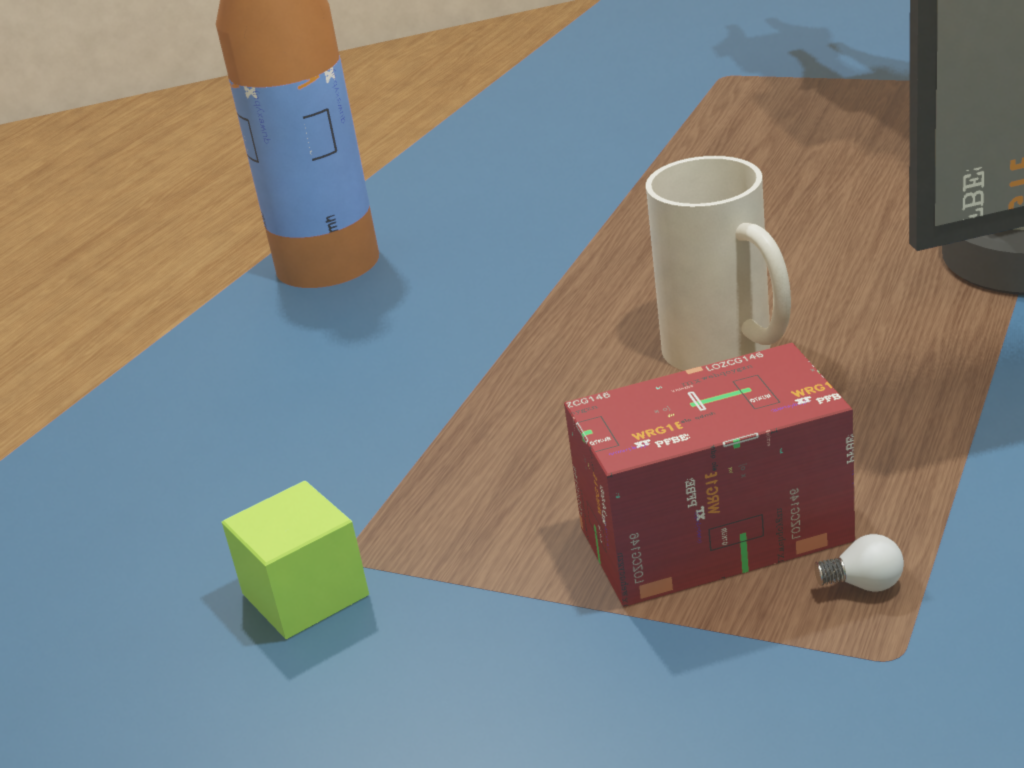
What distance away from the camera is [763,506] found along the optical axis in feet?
2.42

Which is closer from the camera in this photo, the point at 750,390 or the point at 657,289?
the point at 750,390

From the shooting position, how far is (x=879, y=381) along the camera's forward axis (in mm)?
882

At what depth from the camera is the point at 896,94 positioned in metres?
1.23

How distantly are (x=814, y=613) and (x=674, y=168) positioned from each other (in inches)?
11.88

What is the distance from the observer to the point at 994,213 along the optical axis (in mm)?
723

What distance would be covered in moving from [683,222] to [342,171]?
11.21 inches

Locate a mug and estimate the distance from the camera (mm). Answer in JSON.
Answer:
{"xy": [714, 262], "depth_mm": 872}

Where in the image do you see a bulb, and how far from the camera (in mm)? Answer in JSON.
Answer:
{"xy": [864, 564], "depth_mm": 716}

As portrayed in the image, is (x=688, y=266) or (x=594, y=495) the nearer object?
(x=594, y=495)

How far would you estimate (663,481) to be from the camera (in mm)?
713

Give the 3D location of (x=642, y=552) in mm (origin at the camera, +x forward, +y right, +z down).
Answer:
(731, 62, 80)

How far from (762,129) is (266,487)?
539 millimetres

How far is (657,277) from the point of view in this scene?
0.90 m

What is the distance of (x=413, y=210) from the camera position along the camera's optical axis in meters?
1.17

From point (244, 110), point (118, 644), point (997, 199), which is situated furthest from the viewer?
point (244, 110)

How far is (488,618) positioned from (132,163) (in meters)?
3.32

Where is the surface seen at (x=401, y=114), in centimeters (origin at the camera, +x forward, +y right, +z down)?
(390.2, -28.2, -68.7)

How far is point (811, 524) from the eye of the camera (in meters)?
0.75
